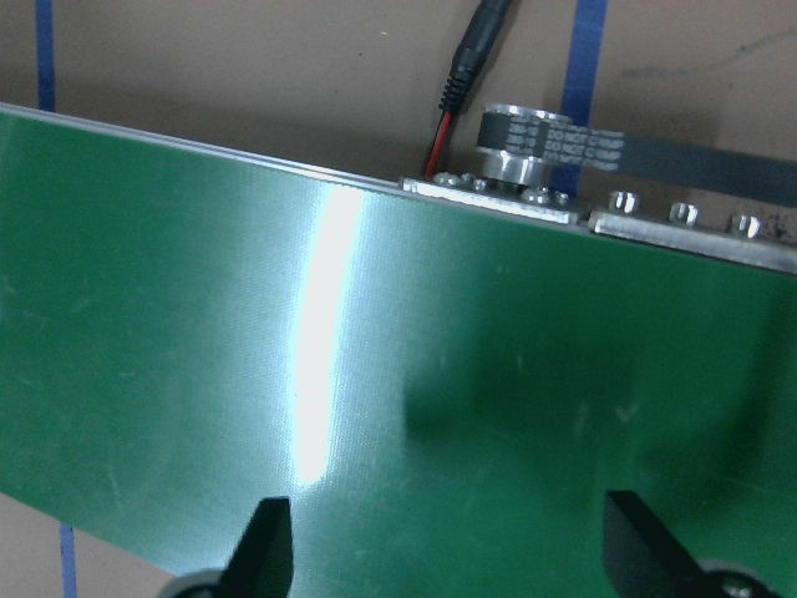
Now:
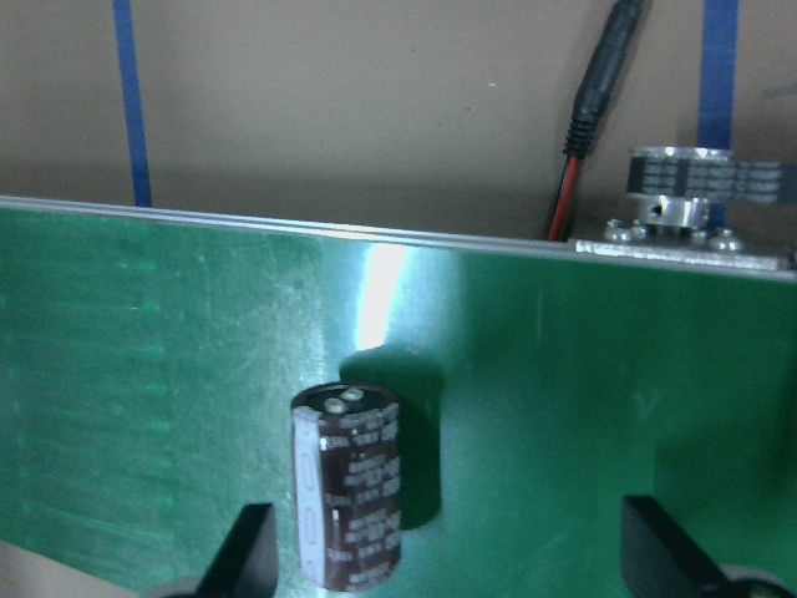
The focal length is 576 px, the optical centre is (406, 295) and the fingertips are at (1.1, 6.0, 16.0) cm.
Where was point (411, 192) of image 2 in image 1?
[298, 129]
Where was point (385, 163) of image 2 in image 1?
[278, 97]
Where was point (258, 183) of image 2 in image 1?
[158, 103]
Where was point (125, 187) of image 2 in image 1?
[30, 93]
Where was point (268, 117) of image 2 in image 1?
[174, 37]
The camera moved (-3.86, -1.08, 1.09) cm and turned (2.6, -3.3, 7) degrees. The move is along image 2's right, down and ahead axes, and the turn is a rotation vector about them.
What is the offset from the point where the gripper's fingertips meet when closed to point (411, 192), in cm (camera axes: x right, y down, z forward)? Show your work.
Match in image 1: (298, 129)
Lens distortion: small
Corrected for the turn = (298, 129) rotated by (-2.6, 3.3, -7) degrees = (316, 170)
Disparity in x = 316 - 411 = -95 px
Pixels from centre = 316 - 406 = -90 px
Depth = (focal length * move right - pixels from centre * move ahead) / disparity = (576 * (-3.86) - (-90) * 1.09) / (-95) = (-2223.36 - (-98.1)) / (-95) = -2125.26 / (-95) = 22.4 cm
Right of the camera = (x - centre x) * depth / focal length = (411 - 406) * 22.4 / 576 = 0.2 cm
Down from the camera = (y - centre y) * depth / focal length = (192 - 295) * 22.4 / 576 = -4.0 cm
Offset = (right, down, depth) - fingertips = (0.2, -4.0, 22.4) - (1.1, 6.0, 16.0) = (-0.9, -10.0, 6.4) cm
Between the fingers? no
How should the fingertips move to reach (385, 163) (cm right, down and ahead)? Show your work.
Match in image 1: (278, 97)
Lens distortion: small
Corrected for the turn = (278, 97) rotated by (-2.6, 3.3, -7) degrees = (293, 142)
Disparity in x = 293 - 385 = -92 px
Pixels from centre = 293 - 406 = -113 px
Depth = (focal length * move right - pixels from centre * move ahead) / disparity = (576 * (-3.86) - (-113) * 1.09) / (-92) = (-2223.36 - (-123.17)) / (-92) = -2100.19 / (-92) = 22.8 cm
Right of the camera = (x - centre x) * depth / focal length = (385 - 406) * 22.8 / 576 = -0.8 cm
Down from the camera = (y - centre y) * depth / focal length = (163 - 295) * 22.8 / 576 = -5.2 cm
Offset = (right, down, depth) - fingertips = (-0.8, -5.2, 22.8) - (1.1, 6.0, 16.0) = (-1.9, -11.2, 6.8) cm
Between the fingers? no
